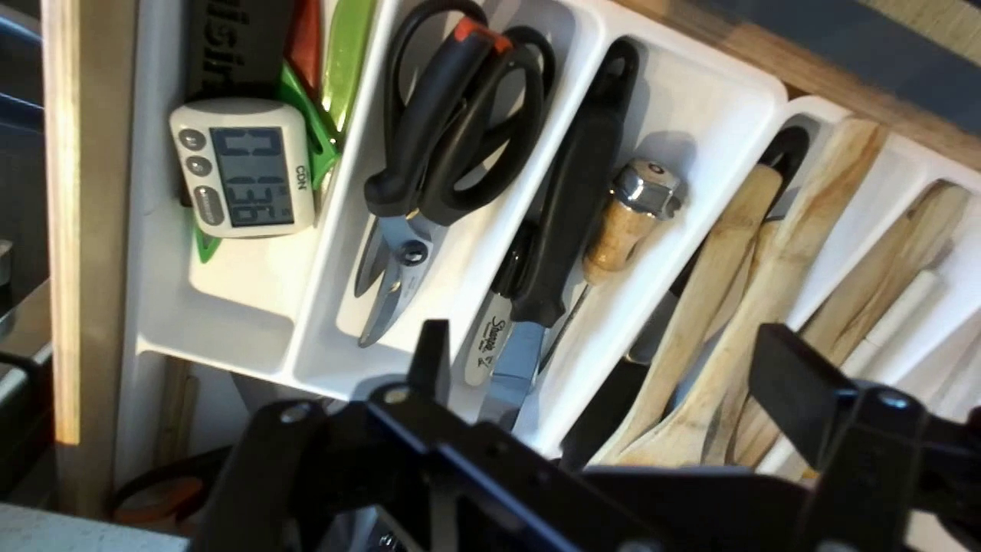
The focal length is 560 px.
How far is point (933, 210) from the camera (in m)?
0.332
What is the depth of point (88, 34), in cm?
21.5
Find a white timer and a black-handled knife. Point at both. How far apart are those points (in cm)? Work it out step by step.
White timer: pixel (244, 168), depth ≈ 29.8 cm
Black-handled knife: pixel (571, 184), depth ≈ 30.3 cm
Gap in the image plane ≈ 17.4 cm
Depth gap = 30.3 − 29.8 = 0.5 cm
Total distance = √(gap in the image plane² + depth gap²) = √(17.4² + 0.5²) = 17.4 cm
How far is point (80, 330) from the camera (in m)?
0.288
